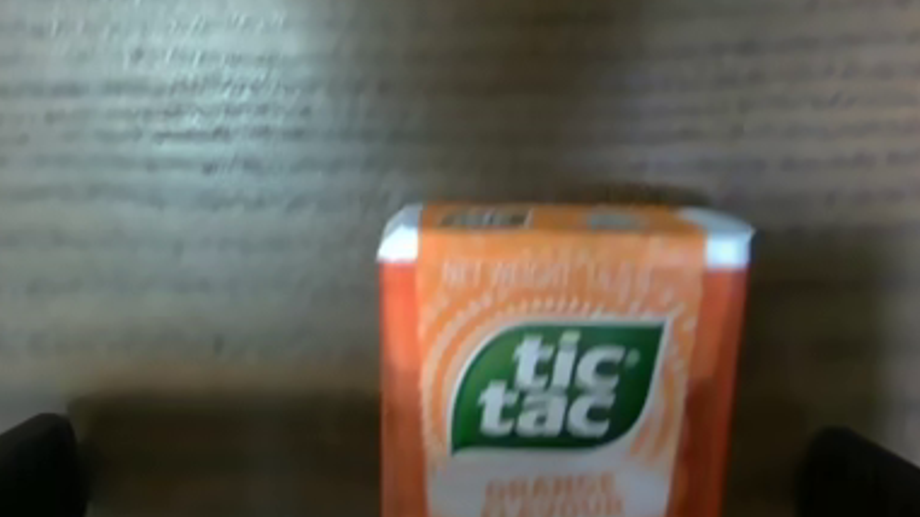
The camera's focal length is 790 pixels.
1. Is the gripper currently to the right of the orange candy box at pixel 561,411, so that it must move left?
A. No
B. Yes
A.
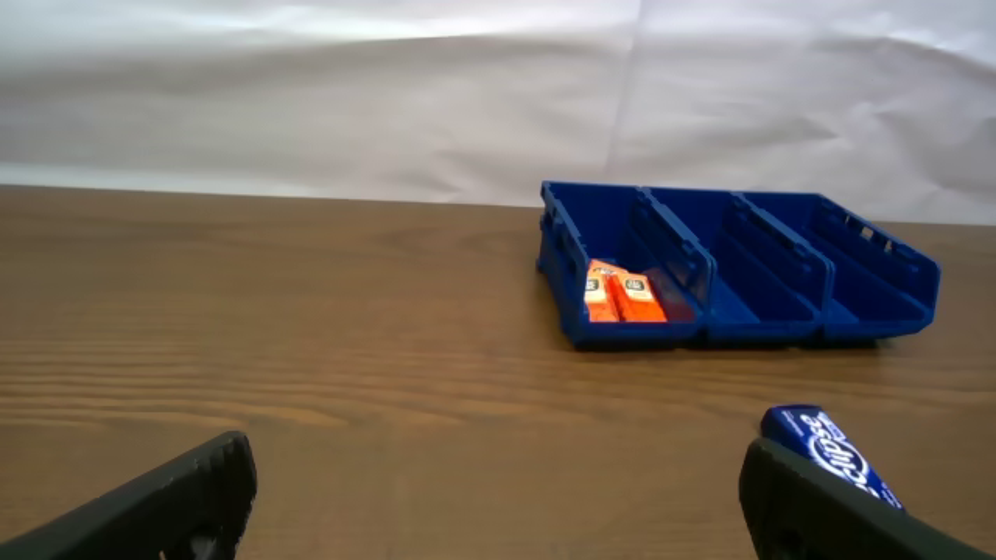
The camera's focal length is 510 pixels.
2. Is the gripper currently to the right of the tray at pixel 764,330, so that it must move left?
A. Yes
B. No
B.
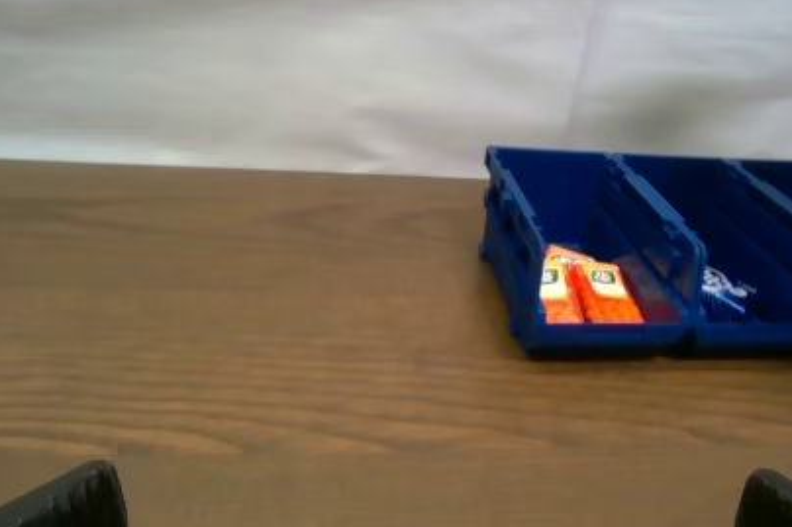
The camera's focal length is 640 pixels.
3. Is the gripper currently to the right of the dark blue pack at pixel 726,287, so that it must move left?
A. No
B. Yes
A.
